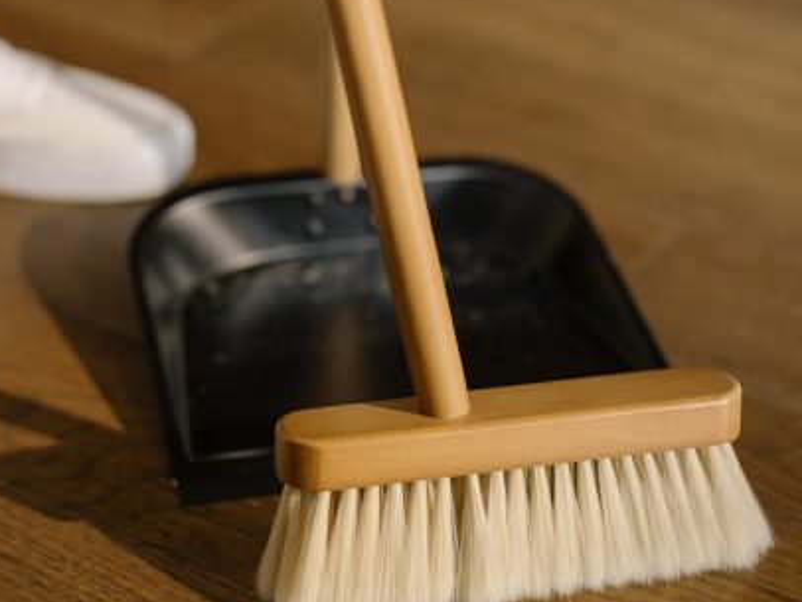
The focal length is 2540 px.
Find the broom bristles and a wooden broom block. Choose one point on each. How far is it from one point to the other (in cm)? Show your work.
Broom bristles: at (506, 535), depth ≈ 123.4 cm
Wooden broom block: at (506, 427), depth ≈ 120.9 cm
Gap in the image plane ≈ 5.5 cm
Depth gap = 123.4 − 120.9 = 2.5 cm
Total distance = √(gap in the image plane² + depth gap²) = √(5.5² + 2.5²) = 6.0 cm
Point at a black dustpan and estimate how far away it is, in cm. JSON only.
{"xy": [332, 306], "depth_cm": 148.7}
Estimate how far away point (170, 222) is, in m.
1.485
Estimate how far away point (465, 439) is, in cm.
120.7
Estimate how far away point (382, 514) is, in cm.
124.3
